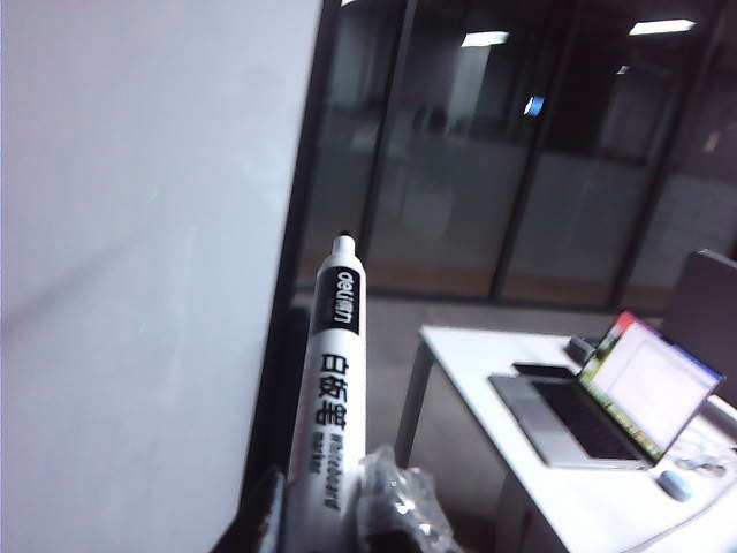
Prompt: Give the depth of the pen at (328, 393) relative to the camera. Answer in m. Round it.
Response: 0.11 metres

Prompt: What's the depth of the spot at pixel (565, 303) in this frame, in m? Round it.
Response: 3.71 metres

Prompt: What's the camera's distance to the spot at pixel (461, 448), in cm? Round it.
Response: 222 centimetres

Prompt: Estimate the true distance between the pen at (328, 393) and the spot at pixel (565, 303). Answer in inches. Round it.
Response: 152 inches

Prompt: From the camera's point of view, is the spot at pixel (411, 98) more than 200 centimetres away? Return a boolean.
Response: true

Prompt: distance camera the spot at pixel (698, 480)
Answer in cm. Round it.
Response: 100 centimetres

